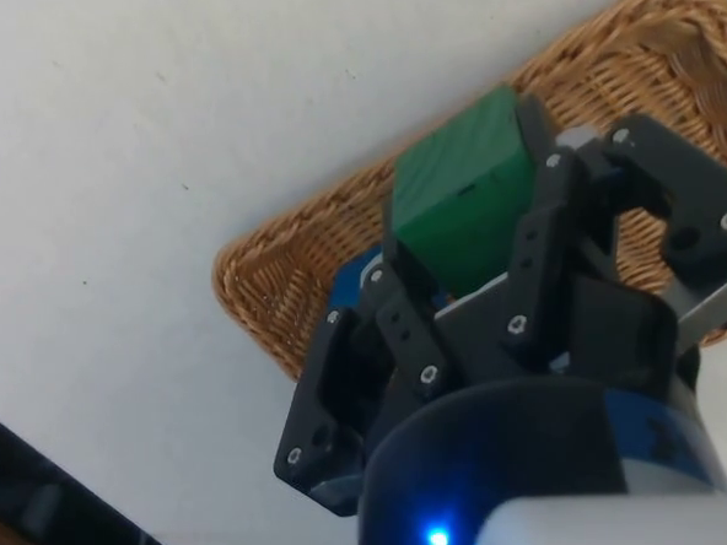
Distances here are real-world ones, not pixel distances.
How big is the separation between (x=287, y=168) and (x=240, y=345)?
0.15 metres

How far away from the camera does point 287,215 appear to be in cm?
38.8

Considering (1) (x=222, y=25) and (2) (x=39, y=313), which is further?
(2) (x=39, y=313)

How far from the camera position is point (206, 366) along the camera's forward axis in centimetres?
55.1

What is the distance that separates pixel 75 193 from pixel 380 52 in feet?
0.69

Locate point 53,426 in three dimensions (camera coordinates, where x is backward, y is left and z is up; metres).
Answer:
(-0.613, 0.251, -0.125)

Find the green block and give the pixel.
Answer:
[459,200]

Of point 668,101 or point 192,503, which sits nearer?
point 668,101

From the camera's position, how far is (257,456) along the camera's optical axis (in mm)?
611

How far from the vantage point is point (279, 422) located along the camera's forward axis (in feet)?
1.91

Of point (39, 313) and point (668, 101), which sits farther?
point (39, 313)

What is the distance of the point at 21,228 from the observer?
48.9 centimetres

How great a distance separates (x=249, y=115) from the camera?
421 millimetres

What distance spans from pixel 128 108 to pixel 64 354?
21.9cm

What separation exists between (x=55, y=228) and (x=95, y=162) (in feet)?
0.21

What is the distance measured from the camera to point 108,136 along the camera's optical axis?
440mm

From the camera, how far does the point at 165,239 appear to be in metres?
0.48

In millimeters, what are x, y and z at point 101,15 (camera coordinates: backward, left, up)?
(-395, 136, 134)
